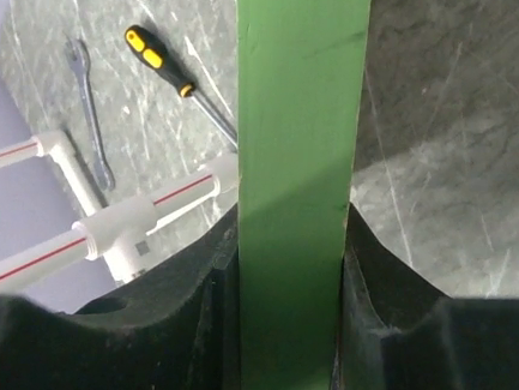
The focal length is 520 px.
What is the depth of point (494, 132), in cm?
36.3
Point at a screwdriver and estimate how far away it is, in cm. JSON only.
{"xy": [144, 41], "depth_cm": 55.7}
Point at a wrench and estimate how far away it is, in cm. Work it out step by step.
Location: (77, 53)
Endpoints: (73, 40), (108, 190)
Size in pixels = √((108 - 73)² + (190 - 40)²) = 154 px
Real size ≈ 22.3 cm
Depth = focal length × real size / size in pixels = 520 × 22.3 / 154 = 75.3 cm
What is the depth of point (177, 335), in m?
0.063
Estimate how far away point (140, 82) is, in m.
0.627
